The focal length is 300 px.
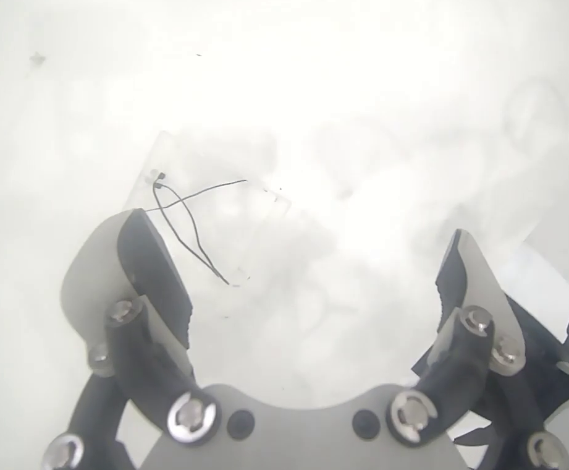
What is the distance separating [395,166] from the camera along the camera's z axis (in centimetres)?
24.7

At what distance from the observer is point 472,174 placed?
0.26m

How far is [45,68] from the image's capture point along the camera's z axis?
0.20m

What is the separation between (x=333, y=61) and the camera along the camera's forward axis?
218 millimetres

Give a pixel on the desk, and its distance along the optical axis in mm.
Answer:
(358, 47), 217 mm

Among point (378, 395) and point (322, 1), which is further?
point (322, 1)

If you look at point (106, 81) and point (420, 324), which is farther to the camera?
point (420, 324)

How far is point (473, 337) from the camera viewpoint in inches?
2.97

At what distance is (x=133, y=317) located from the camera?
0.08m

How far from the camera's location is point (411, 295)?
288 mm

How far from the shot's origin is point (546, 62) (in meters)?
0.23

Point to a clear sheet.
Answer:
(254,239)

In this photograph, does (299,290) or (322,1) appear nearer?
(322,1)

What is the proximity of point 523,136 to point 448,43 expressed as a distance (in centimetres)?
11.6

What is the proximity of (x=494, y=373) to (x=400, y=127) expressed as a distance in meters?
0.21

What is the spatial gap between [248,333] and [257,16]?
26.0 centimetres

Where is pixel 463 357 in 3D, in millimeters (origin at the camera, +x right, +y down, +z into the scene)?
(45, 31, 72)

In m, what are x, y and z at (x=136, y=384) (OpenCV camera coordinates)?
(-0.036, 0.036, 0.074)

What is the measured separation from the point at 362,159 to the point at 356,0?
0.12 metres
